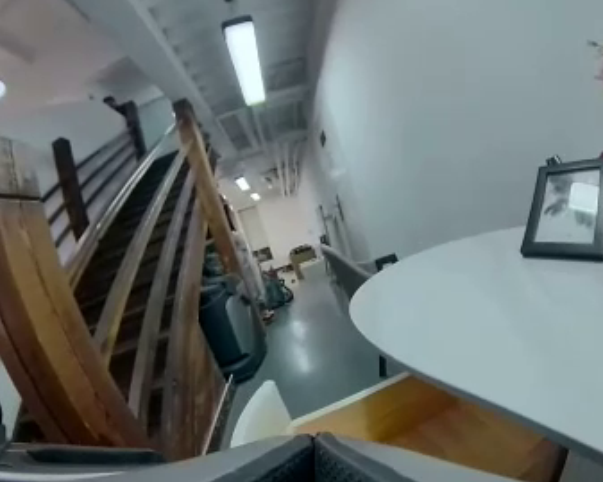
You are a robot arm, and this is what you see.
What's the z-distance of the spot at pixel (167, 117) from the camera? Tell me briefly. -> 4.51 m.
farther from camera: the spot at pixel (322, 400) or the spot at pixel (448, 95)? Tell me briefly. -> I think the spot at pixel (322, 400).
Along the optical axis, what's the offset from the spot at pixel (441, 432) to the spot at pixel (367, 49)? Tell me briefly. -> About 1.11 m.
distance camera the spot at pixel (476, 285)
Tell me briefly. -> Approximately 0.29 m.
Report the depth value at the spot at pixel (206, 108). Tell me briefly. -> About 3.03 m.
